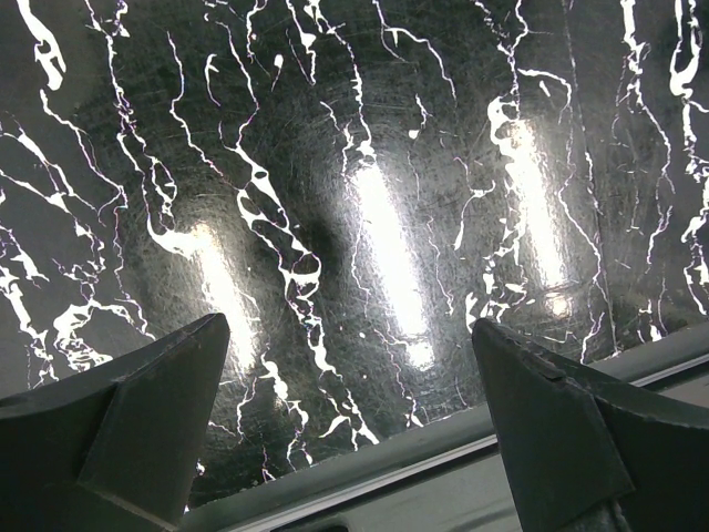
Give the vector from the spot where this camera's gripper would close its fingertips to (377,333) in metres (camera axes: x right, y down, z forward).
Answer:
(0.016, 0.023, 0.141)

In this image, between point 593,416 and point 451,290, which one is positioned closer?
point 593,416

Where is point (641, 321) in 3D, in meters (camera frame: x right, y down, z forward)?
(0.213, 0.039, 0.319)

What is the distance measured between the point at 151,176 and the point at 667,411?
0.260 m

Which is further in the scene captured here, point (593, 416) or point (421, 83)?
point (421, 83)

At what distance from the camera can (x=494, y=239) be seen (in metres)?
0.289

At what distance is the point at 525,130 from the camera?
0.277 m

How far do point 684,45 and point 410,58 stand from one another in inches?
7.32

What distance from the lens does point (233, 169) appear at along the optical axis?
256 mm

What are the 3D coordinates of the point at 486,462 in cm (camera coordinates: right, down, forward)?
(9.8, 14.5, 32.2)

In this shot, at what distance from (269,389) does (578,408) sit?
23.5cm

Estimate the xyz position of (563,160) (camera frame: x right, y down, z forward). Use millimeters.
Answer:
(138, -73, 285)

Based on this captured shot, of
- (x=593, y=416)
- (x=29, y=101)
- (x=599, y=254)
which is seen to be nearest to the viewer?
(x=593, y=416)

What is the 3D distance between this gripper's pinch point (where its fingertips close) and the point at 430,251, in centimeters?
14.8

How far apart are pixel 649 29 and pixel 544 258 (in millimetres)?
161

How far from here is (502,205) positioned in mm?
285

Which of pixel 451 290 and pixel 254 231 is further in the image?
pixel 451 290

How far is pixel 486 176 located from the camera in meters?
0.280

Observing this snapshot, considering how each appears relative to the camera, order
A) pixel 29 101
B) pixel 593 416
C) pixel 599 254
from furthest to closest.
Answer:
pixel 599 254, pixel 29 101, pixel 593 416

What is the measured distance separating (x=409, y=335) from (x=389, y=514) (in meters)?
0.140

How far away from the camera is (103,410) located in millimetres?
76

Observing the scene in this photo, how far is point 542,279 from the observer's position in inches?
11.82

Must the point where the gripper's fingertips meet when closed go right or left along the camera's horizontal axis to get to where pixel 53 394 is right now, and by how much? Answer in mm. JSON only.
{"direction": "left", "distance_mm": 52}

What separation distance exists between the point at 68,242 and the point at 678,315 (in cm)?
42.2

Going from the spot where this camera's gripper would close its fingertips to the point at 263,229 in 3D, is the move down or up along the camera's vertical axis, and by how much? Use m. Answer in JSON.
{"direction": "up", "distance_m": 0.044}

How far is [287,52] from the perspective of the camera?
0.248 metres

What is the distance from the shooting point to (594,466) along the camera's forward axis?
7.5cm
